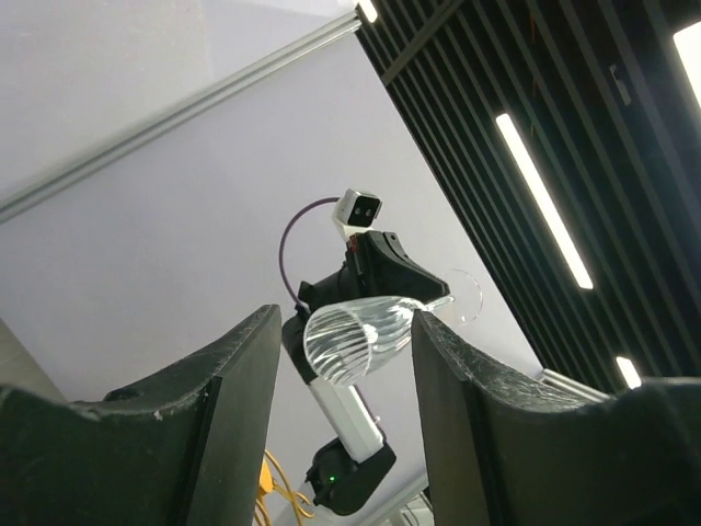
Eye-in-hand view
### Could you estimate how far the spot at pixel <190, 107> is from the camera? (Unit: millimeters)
888 millimeters

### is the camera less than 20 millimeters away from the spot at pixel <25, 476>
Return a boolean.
false

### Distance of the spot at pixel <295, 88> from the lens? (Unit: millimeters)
954 millimeters

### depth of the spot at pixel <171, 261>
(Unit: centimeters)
91.2 centimeters

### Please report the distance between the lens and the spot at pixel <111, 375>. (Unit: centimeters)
88.7 centimeters

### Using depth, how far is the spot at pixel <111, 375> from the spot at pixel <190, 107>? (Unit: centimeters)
58.0 centimeters

